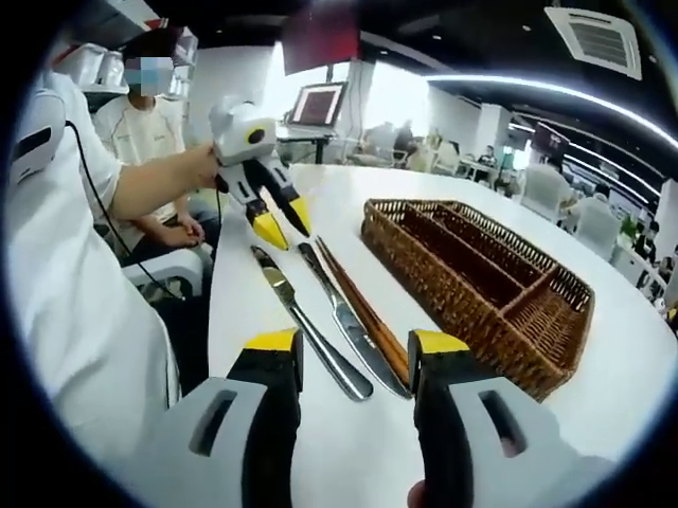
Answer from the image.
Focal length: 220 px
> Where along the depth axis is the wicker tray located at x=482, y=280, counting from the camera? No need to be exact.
roughly 24 centimeters
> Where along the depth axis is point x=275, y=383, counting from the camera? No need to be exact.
roughly 6 centimeters
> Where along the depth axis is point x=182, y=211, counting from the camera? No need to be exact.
roughly 64 centimeters
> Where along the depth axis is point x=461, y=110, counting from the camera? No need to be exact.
roughly 456 centimeters
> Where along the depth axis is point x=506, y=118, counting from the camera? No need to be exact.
roughly 403 centimeters
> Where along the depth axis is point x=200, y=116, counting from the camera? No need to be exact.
roughly 271 centimeters
